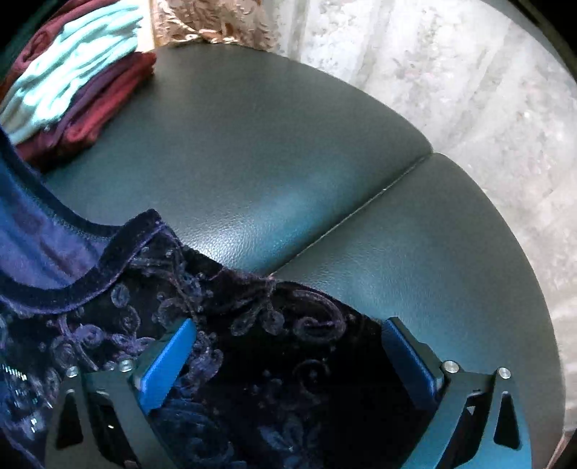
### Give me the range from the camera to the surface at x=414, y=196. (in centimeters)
It's 16 centimeters away.

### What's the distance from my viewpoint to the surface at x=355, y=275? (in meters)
0.12 meters from the camera.

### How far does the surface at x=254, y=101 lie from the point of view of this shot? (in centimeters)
I'd say 20 centimeters.

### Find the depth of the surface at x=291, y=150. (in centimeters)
About 17 centimeters from the camera.

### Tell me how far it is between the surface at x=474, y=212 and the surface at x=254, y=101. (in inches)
It's about 10 inches.

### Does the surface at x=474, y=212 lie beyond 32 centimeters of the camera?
No.

